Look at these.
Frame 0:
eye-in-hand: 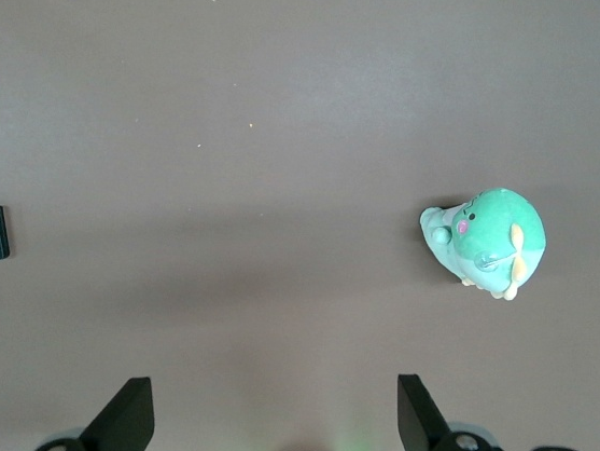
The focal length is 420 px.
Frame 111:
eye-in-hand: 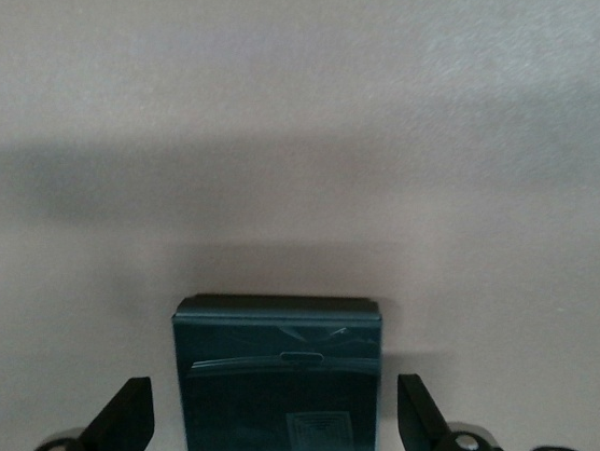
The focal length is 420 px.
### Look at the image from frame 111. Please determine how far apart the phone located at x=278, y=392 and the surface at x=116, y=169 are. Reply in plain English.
A straight line from the phone located at x=278, y=392 to the surface at x=116, y=169 would be 9.4cm long.

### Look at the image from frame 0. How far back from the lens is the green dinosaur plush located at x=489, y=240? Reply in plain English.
The green dinosaur plush located at x=489, y=240 appears at a camera distance of 46.9cm.

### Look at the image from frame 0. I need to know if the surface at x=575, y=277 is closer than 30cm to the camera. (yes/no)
no

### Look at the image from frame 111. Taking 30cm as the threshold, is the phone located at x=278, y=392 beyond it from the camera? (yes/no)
no

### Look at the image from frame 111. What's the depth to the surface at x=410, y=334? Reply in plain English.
The estimated depth of the surface at x=410, y=334 from the camera is 15.2cm.

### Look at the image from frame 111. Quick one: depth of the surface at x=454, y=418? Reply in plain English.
The surface at x=454, y=418 has a depth from the camera of 15.8cm.

